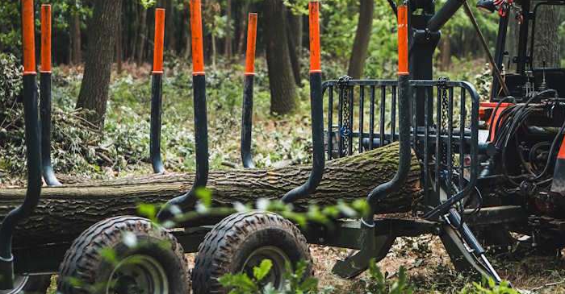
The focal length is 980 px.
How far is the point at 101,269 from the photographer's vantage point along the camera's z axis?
19.6 feet

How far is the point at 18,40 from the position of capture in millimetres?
27476

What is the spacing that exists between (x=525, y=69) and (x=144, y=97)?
1755 cm

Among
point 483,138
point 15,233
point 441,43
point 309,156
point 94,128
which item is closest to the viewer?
point 15,233

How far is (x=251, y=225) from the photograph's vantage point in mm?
6482

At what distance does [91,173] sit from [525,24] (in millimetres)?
6636

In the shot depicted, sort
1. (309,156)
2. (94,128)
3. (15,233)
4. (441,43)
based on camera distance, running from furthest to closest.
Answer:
(441,43) → (94,128) → (309,156) → (15,233)

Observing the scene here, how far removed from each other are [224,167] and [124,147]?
2.99 metres

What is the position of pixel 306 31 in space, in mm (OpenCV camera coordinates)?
(1199, -5829, 48869)

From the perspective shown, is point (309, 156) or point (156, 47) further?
point (309, 156)

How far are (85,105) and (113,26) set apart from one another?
4.74 feet

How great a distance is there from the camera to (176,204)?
6643 millimetres

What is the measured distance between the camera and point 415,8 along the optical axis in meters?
7.85

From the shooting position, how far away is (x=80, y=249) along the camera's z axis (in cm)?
603

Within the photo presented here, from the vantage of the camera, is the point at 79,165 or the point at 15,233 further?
the point at 79,165

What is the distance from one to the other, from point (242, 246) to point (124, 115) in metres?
13.4

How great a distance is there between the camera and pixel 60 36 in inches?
1987

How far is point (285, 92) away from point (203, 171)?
48.6 ft

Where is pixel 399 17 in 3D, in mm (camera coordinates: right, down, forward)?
(829, -923, 6900)

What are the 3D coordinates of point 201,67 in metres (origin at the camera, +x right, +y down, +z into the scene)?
(-0.51, -0.51, 6.22)

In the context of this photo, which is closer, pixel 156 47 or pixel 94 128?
pixel 156 47

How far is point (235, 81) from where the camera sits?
28220mm

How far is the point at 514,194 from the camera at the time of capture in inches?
319
